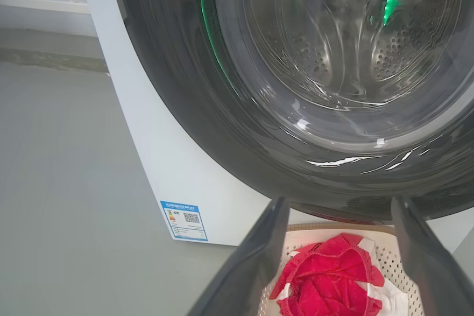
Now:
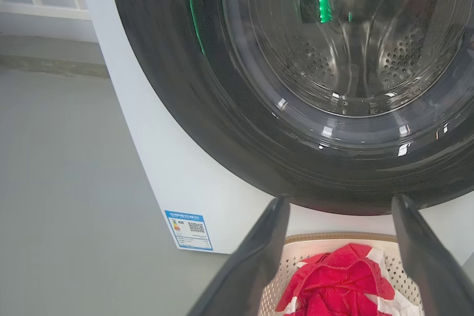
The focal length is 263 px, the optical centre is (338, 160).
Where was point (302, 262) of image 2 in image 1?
[295, 252]
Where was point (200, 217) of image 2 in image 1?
[195, 208]
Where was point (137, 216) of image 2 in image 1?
[133, 209]
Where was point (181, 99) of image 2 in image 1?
[178, 92]
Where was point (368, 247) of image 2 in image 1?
[359, 237]
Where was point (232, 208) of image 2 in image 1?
[227, 199]
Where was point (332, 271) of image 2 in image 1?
[324, 259]
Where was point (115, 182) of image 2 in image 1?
[110, 175]
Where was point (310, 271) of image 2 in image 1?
[303, 259]
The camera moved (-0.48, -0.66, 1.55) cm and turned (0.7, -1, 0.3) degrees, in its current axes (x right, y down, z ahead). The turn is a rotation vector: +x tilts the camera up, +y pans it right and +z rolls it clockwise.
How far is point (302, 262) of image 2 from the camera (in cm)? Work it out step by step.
Same point in image 1: (295, 252)
Lens distortion: small
Without the rotation = (295, 252) rotated by (-0.7, 1, -0.3) degrees = (300, 256)
Parallax in y = 256 - 262 = -6 px, too small to triangulate
Depth ~ 45.4 cm
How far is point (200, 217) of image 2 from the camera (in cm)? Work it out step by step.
Same point in image 1: (195, 208)
Lens distortion: small
Without the rotation = (195, 208) rotated by (-0.7, 1, -0.3) degrees = (201, 212)
Parallax in y = 212 - 217 = -5 px, too small to triangulate
Depth ~ 47.0 cm
